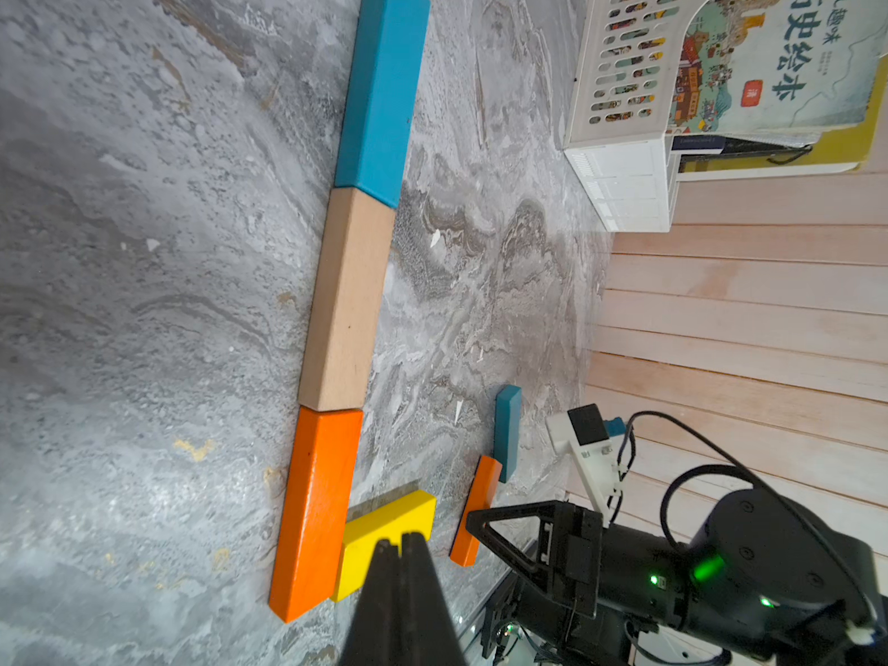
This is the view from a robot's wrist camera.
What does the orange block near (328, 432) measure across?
0.030 m.
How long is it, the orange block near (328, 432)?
0.089 m.
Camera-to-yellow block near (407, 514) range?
0.233 m.
